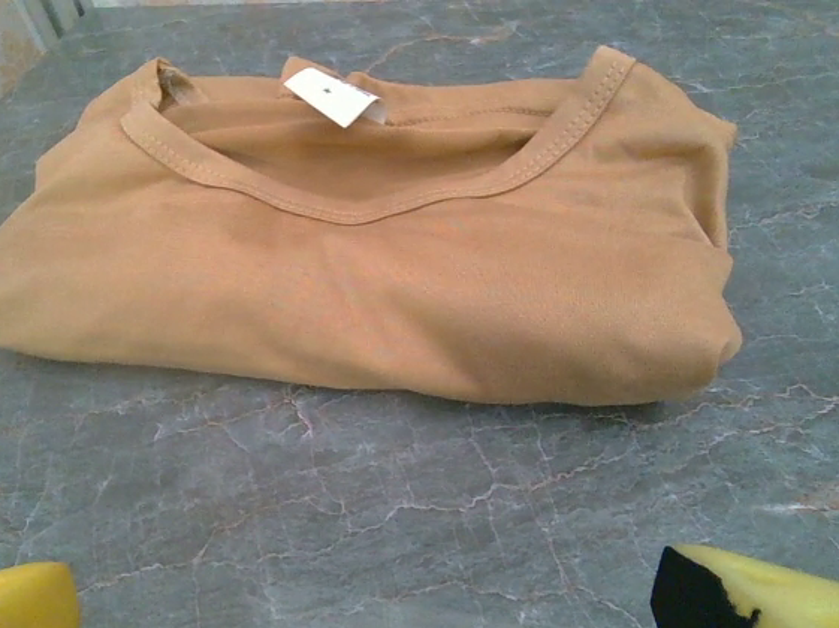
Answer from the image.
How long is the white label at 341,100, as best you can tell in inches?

Approximately 1.4 inches

